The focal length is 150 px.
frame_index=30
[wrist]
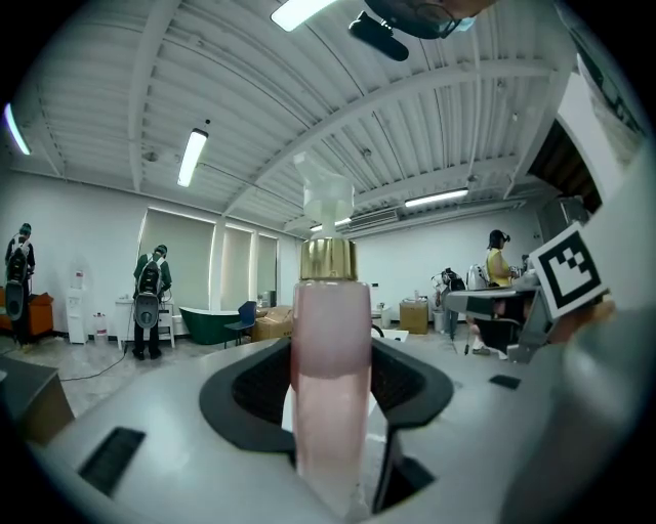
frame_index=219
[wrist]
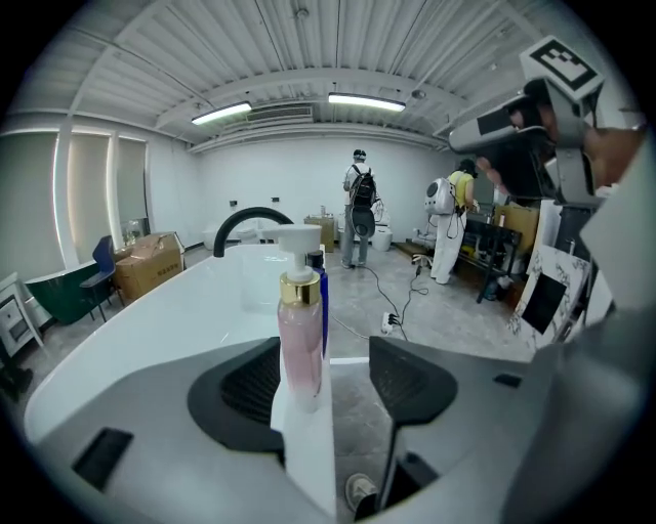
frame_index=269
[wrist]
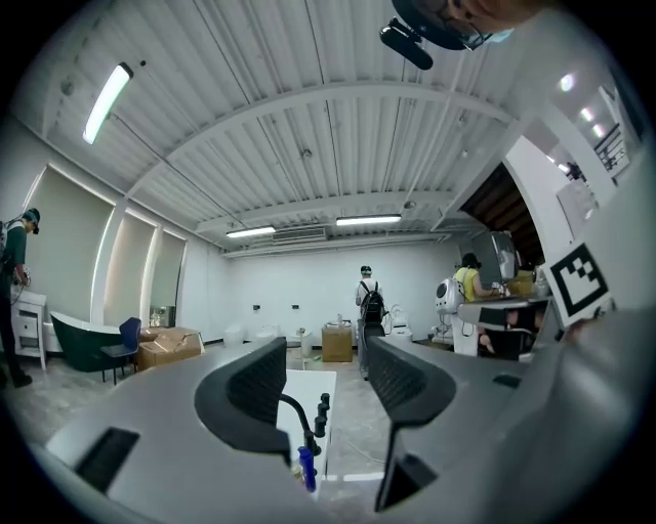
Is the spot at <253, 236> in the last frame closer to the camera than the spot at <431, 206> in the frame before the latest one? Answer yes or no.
No.

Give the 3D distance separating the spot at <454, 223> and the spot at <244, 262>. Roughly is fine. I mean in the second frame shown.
234 centimetres.

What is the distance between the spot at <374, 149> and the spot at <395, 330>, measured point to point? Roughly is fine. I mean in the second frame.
372 centimetres.

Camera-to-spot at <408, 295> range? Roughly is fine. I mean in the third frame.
357 centimetres.

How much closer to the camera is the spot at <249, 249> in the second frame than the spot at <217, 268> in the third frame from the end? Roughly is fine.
194 centimetres.

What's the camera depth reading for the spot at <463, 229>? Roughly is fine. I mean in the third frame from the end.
308 centimetres.

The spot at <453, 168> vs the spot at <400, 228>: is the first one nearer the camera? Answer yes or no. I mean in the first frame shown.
Yes.

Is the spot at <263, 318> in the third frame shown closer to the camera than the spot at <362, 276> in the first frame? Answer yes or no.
Yes.

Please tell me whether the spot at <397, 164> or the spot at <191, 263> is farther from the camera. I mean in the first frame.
The spot at <191, 263>.

